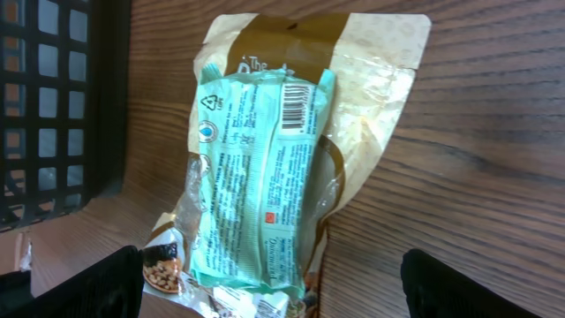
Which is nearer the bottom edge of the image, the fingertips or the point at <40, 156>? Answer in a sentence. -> The fingertips are closer to the bottom edge than the point at <40, 156>.
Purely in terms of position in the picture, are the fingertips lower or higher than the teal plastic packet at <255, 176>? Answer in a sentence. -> The fingertips are lower in the picture.
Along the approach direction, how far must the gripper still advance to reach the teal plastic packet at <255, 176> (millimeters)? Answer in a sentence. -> The along-axis distance from the fingertips to the teal plastic packet at <255, 176> works out to 58 millimetres.
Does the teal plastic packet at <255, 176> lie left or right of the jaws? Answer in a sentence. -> The side of the gripper that the teal plastic packet at <255, 176> is on is the left.
